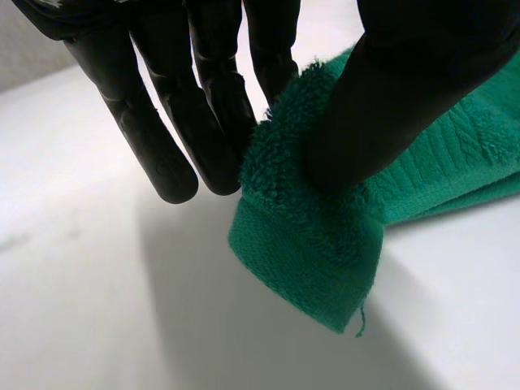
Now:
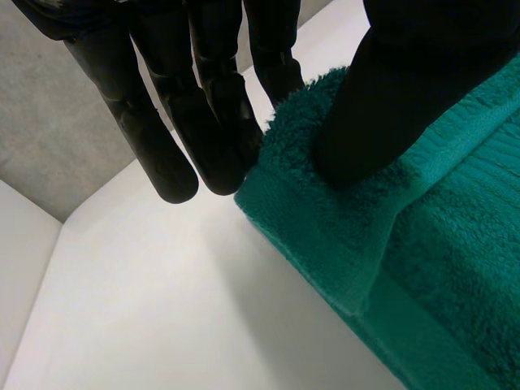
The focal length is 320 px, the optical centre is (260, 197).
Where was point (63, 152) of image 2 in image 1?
out of view
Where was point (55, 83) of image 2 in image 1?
out of view
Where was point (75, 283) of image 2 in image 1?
out of view
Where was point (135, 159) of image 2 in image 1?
[40, 79]
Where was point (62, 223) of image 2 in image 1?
out of view
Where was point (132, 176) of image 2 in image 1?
[27, 91]
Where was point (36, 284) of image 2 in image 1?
out of view
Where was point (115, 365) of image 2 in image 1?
out of view
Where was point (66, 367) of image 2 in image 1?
out of view
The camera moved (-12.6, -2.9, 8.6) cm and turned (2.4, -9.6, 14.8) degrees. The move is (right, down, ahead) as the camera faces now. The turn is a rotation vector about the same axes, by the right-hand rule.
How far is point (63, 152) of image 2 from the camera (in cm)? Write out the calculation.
In image 1: out of view, so can't triangulate
Depth ~ 57.2 cm
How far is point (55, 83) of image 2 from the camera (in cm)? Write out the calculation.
In image 1: out of view, so can't triangulate
Depth ~ 52.5 cm
